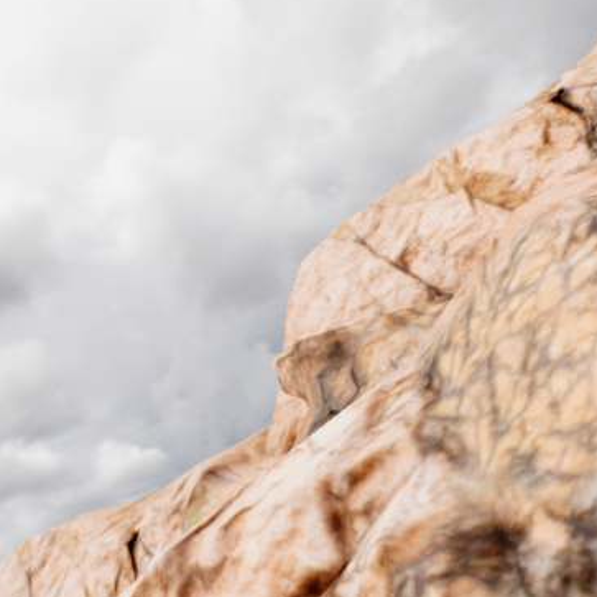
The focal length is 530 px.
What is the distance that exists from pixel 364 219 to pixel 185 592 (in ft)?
105

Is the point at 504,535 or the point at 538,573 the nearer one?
the point at 538,573

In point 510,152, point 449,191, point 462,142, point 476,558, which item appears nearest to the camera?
point 476,558

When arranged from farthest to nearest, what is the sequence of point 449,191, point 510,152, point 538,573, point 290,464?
1. point 449,191
2. point 510,152
3. point 290,464
4. point 538,573

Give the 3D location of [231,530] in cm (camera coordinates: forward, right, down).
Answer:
(1408, -185, 583)

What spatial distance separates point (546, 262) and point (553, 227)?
3.40ft

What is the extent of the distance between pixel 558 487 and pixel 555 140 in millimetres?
24019

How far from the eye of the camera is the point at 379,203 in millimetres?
41598

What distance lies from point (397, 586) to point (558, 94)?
28094 mm

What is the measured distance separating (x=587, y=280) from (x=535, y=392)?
95.5 inches

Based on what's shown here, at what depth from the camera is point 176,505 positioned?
33868 mm

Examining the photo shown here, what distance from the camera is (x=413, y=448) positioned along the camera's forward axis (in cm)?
1327

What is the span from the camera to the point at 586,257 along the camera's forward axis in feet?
38.6

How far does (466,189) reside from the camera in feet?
111

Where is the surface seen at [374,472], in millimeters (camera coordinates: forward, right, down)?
(13383, 1616, 3986)

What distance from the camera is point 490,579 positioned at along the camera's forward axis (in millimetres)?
10183

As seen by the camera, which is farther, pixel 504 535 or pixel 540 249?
pixel 540 249

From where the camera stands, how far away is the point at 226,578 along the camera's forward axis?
13712 mm

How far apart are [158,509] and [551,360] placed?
32.3 m

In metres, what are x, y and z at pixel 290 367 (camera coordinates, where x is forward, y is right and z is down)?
(36.65, -0.85, 4.47)

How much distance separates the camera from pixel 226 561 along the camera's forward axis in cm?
1385

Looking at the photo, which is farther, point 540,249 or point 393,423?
point 393,423

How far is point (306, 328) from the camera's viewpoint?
1560 inches
